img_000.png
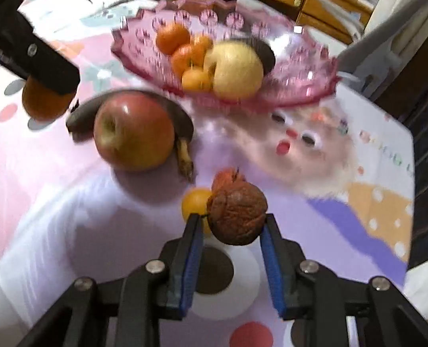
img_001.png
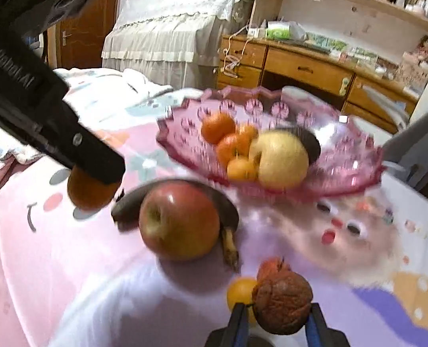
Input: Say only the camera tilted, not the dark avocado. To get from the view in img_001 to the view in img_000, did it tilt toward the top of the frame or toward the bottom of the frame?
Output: toward the bottom of the frame
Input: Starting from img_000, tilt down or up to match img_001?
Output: up
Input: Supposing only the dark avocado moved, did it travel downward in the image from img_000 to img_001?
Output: yes
